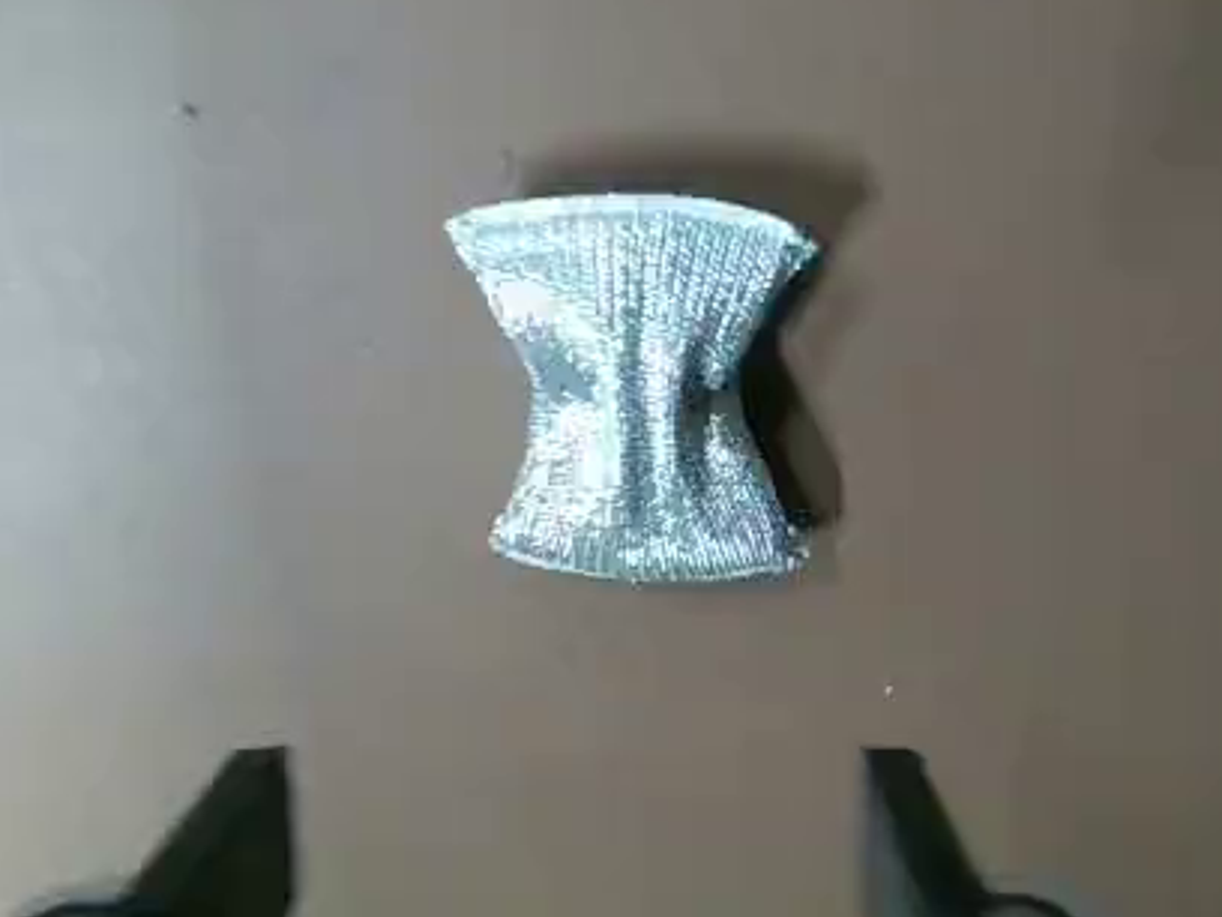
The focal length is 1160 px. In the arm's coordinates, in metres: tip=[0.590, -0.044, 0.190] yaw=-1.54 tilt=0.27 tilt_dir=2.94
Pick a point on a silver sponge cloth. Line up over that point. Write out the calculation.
Silver sponge cloth: at (636, 388)
Going straight down, the gripper lands at: (656, 344)
Gap right in the image ~ -0.005 m
Gap up in the image ~ -0.013 m
Image right, in the arm's axes = (cos(yaw), sin(yaw)) = (cos(-1.54), sin(-1.54)) = (0.031, -1.000)
Image up, in the arm's axes = (-sin(yaw), cos(yaw)) = (1.000, 0.031)
Move = gap right * image right + gap up * image up = -0.005 * (0.031, -1.000) + (-0.013) * (1.000, 0.031) = (-0.013, 0.005) m
Goal = tip + move = (0.590, -0.044) + (-0.013, 0.005) = (0.577, -0.039) m
Distance to move = sqrt((-0.013)**2 + 0.005**2) = 0.014 m
Lined up already (within 0.02 m)? 0.014 < 0.02, so yes
